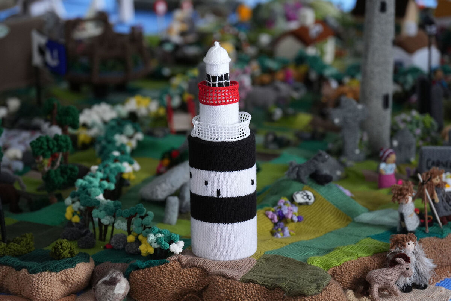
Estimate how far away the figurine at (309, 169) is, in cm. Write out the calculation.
Opposite edges: (286, 174), (332, 175)
Actual size ≈ 9.5 cm
Size in pixels = √((332 - 286)² + (175 - 174)²) = 46 px
Focal length ≈ 1340 px
Distance from the camera = focal length × actual size / size in pixels = 1340 × 9.5 / 46 = 276.7 cm
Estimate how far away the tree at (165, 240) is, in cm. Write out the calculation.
Opposite edges: (147, 242), (184, 242)
Actual size ≈ 6.5 cm
Size in pixels = 184 - 147 = 37 px
Distance from the camera = focal length × actual size / size in pixels = 1340 × 6.5 / 37 = 235.4 cm
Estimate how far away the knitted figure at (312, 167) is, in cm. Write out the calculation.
Opposite edges: (286, 175), (332, 175)
Actual size ≈ 9.5 cm
Size in pixels = 332 - 286 = 46 px
Distance from the camera = focal length × actual size / size in pixels = 1340 × 9.5 / 46 = 276.7 cm
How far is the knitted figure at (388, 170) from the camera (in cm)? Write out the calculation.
Opposite edges: (387, 148), (387, 187)
Actual size ≈ 8.3 cm
Size in pixels = 187 - 148 = 39 px
Distance from the camera = focal length × actual size / size in pixels = 1340 × 8.3 / 39 = 285.2 cm
